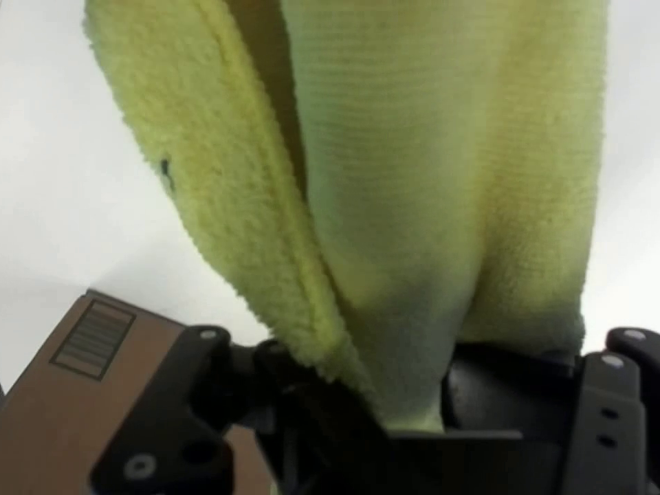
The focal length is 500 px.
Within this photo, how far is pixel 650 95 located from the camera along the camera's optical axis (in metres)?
0.327

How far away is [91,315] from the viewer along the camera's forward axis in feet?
1.296

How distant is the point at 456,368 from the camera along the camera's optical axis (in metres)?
0.120

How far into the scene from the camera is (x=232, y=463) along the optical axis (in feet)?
0.300

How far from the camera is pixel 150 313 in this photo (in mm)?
429

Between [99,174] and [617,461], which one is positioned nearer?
[617,461]

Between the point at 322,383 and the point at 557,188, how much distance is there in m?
0.066

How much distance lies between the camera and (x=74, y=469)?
0.976ft

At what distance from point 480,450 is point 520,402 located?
0.049ft

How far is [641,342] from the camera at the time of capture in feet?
0.412

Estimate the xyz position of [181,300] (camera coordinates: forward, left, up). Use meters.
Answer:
(0.422, 0.127, -0.046)

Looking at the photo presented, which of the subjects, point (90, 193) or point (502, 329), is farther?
point (90, 193)

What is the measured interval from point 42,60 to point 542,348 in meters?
0.345

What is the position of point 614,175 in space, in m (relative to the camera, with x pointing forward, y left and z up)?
(0.354, -0.190, 0.048)

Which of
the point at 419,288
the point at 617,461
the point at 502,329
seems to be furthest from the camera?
the point at 502,329

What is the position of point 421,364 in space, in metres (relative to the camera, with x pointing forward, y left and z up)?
(0.112, -0.020, -0.025)

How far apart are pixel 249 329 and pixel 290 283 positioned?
1.148 ft

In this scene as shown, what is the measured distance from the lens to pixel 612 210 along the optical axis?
14.49 inches

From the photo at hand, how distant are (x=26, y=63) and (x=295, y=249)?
0.322 m

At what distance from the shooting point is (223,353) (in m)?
0.120

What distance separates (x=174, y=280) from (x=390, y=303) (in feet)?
1.116

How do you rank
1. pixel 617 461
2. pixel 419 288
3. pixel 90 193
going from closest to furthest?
pixel 617 461 → pixel 419 288 → pixel 90 193
